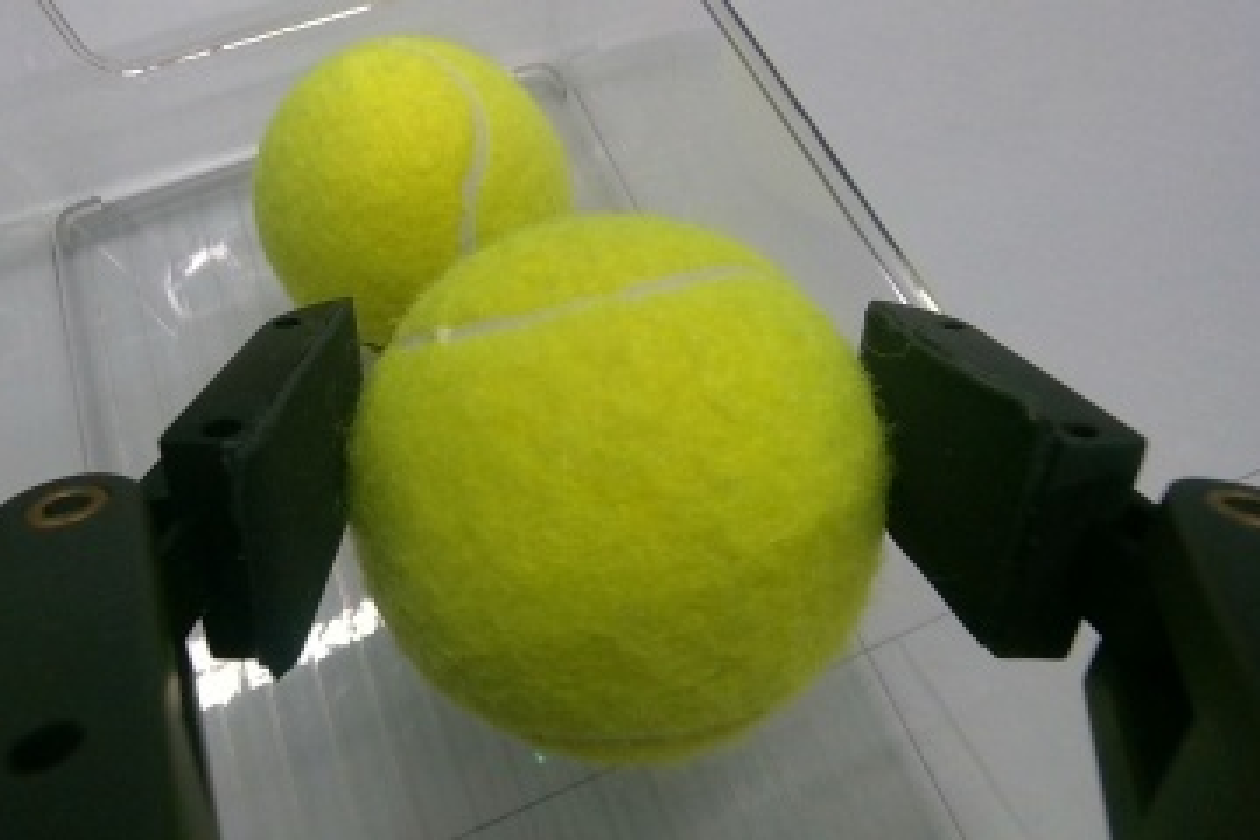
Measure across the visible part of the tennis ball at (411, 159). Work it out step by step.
Real span ≈ 5.7 cm
Opposite edges: (271, 262), (517, 83)
Apparent span = √((517 − 271)² + (262 − 83)²) = 304 px
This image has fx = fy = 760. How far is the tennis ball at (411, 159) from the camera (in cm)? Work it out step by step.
Distance from the camera = focal length × real span ÷ apparent span = 760 × 5.7 ÷ 304 = 14.2 cm
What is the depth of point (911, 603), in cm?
16.6
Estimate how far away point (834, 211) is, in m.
0.206
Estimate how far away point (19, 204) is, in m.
0.202
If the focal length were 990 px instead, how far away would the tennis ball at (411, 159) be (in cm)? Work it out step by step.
Distance from the camera = focal length × real span ÷ apparent span = 990 × 5.7 ÷ 304 = 18.6 cm
